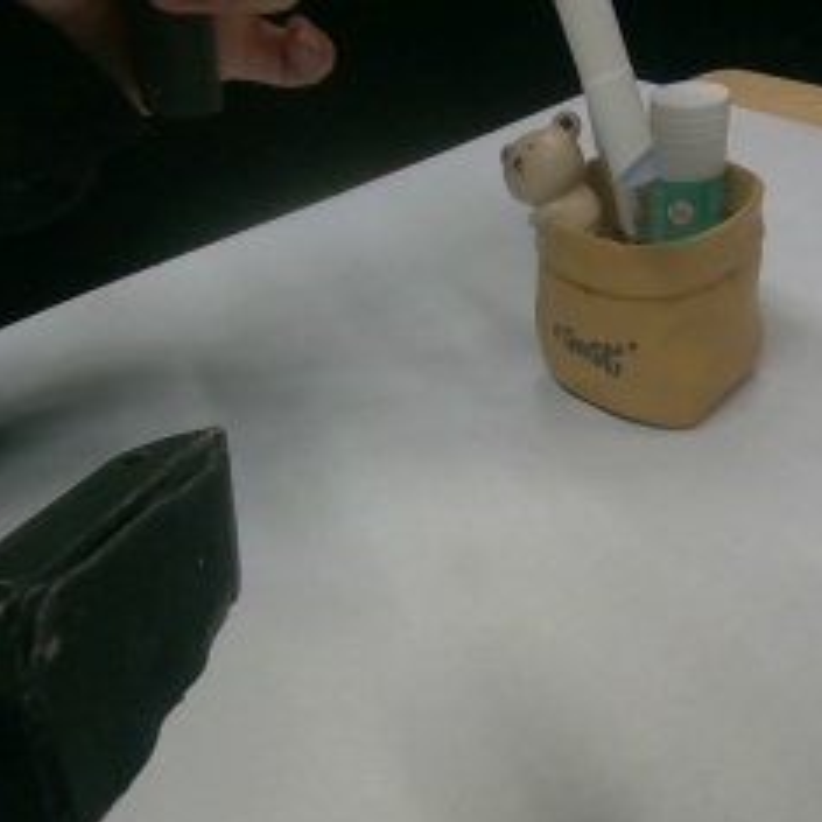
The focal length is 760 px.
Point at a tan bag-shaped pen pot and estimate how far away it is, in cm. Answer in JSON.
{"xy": [645, 306], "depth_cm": 24.4}
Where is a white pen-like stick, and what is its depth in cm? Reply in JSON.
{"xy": [599, 71], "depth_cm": 23.6}
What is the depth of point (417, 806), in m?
0.19
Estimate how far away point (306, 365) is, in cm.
36.0
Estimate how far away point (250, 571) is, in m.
0.26
